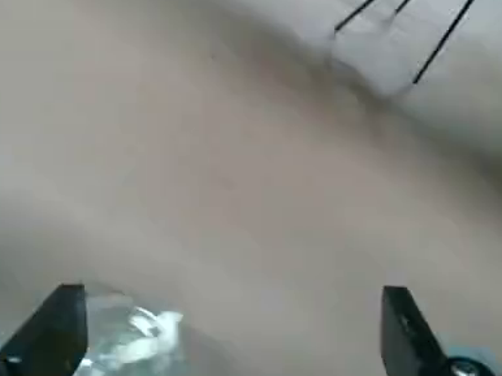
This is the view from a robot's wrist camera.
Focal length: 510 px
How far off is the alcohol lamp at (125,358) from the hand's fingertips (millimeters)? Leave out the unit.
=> 208
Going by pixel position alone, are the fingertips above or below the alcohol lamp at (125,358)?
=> above
